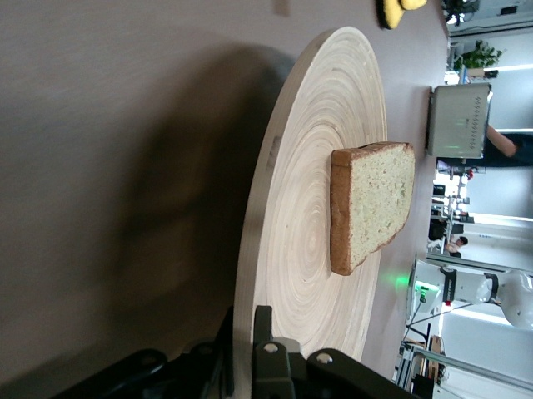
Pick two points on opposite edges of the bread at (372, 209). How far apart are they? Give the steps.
Physical size ~ 10.5 cm
Endpoints: (372, 144), (372, 252)
Apparent size = 252 - 144 = 108 px
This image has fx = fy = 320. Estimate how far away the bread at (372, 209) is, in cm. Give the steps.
Distance = focal length * physical size / apparent size = 320 * 10.5 / 108 = 31.1 cm
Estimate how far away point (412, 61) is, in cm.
72.9
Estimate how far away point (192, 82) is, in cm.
16.0
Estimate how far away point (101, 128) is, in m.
0.12
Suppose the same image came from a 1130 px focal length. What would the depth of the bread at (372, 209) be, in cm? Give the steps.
Distance = focal length * physical size / apparent size = 1130 * 10.5 / 108 = 109.9 cm
